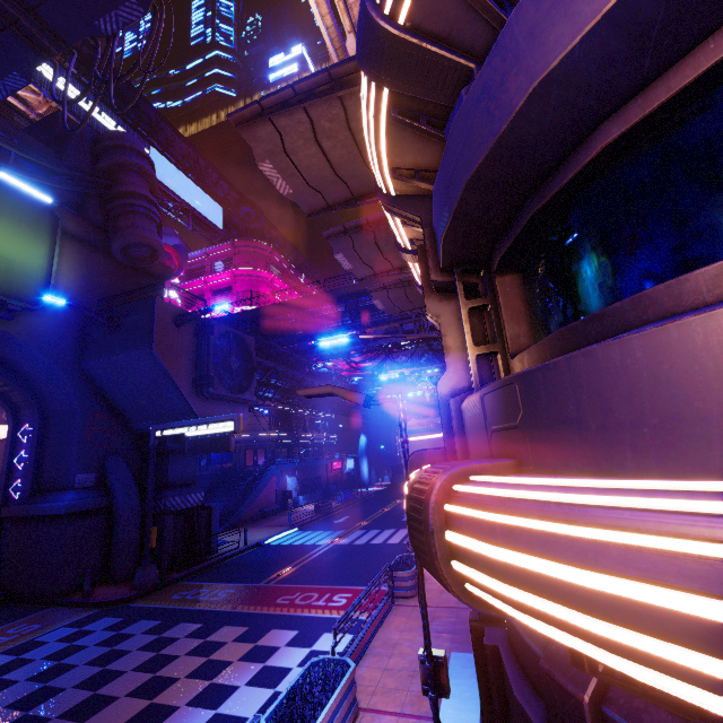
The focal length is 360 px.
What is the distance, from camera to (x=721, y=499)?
1145 millimetres

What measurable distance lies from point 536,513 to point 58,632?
1830cm

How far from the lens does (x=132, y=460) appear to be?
67.7 ft

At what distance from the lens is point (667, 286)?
204cm

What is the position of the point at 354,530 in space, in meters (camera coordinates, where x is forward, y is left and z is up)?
(25.55, 0.52, -11.94)

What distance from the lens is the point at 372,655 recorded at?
9.12 metres

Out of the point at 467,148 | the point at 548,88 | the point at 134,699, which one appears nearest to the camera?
the point at 548,88

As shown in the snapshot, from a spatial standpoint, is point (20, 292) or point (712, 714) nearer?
point (712, 714)

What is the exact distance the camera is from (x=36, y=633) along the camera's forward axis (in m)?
12.8

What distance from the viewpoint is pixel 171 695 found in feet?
28.1

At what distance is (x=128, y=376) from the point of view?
18.5 metres

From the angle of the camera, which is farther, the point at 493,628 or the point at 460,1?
the point at 493,628

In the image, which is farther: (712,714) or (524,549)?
(712,714)

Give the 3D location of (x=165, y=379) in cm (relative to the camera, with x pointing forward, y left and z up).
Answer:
(1814, 984, -88)

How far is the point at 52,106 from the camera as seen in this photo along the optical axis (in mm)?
34844

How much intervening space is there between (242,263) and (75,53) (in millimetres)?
44839

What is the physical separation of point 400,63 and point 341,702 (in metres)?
9.66

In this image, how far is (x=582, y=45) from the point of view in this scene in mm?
2037

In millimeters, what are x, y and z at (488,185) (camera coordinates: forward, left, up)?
(3025, -1064, 1470)

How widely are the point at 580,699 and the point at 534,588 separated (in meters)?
1.35

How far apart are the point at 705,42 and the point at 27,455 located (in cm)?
2652

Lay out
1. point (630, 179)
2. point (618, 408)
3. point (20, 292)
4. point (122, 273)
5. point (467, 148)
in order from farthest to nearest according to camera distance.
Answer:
point (122, 273) → point (20, 292) → point (467, 148) → point (630, 179) → point (618, 408)

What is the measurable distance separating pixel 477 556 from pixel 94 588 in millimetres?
21991
